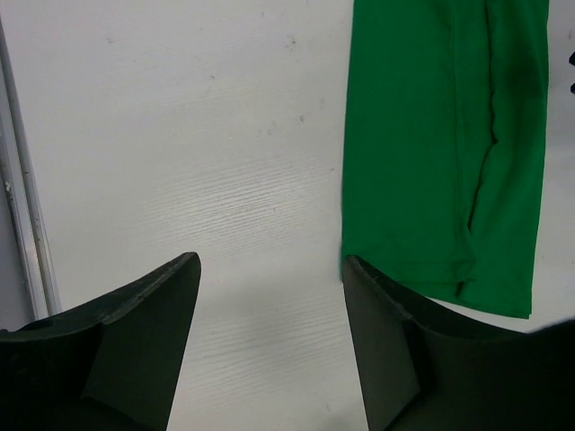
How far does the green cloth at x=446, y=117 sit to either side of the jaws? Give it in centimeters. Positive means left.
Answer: -18.0
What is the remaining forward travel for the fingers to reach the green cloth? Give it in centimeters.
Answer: 24.7
